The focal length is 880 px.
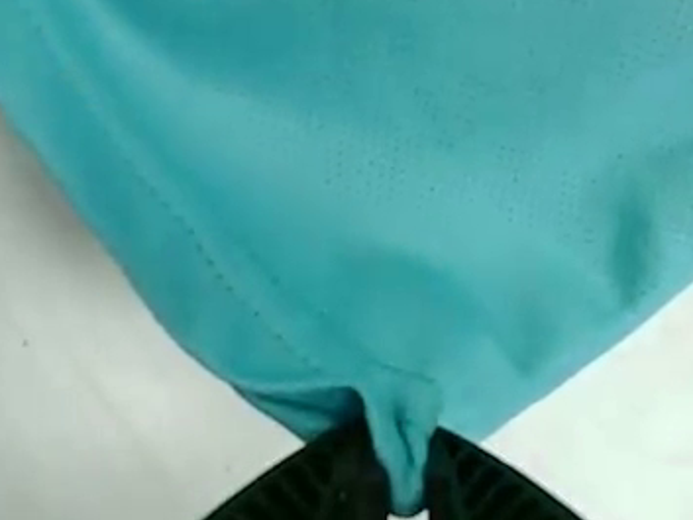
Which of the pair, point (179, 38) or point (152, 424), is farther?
point (152, 424)

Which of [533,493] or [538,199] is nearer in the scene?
[533,493]

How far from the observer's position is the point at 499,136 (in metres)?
0.146

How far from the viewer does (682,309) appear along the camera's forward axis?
172 millimetres

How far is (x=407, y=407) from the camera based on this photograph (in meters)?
0.140

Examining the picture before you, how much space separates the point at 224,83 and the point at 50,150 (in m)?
0.029

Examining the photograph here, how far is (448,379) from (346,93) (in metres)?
0.051

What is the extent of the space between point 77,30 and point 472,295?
74mm

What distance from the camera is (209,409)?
0.601ft

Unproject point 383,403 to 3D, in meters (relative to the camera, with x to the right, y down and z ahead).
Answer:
(0.006, 0.022, 0.138)

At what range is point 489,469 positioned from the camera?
0.387ft

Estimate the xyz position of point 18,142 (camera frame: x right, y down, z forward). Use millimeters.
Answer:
(-55, -19, 158)

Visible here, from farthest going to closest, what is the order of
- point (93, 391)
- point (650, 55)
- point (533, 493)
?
point (93, 391)
point (650, 55)
point (533, 493)

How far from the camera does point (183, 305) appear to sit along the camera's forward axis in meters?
0.148

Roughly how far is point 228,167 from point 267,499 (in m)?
0.058

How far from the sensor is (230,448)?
7.39 inches

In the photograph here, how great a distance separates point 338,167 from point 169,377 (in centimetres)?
6.1

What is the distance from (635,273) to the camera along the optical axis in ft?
0.495

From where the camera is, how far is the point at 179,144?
145 millimetres

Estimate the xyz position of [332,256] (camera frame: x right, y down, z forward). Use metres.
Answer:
(-0.002, -0.001, 0.149)

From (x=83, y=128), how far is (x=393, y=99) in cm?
4.8

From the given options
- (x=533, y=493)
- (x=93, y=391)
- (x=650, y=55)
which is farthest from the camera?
(x=93, y=391)
